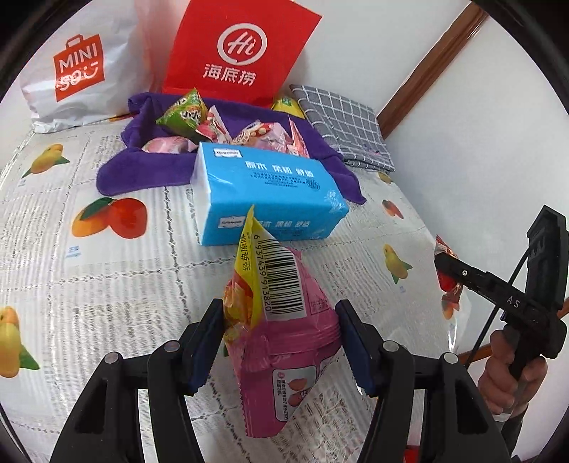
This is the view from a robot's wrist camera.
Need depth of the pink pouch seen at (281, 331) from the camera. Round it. 4 inches
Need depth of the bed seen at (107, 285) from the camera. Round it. 5 inches
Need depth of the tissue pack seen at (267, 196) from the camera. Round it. 7 inches
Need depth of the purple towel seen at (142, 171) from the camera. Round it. 7 inches
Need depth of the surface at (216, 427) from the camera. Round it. 4 inches
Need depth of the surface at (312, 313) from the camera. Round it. 4 inches
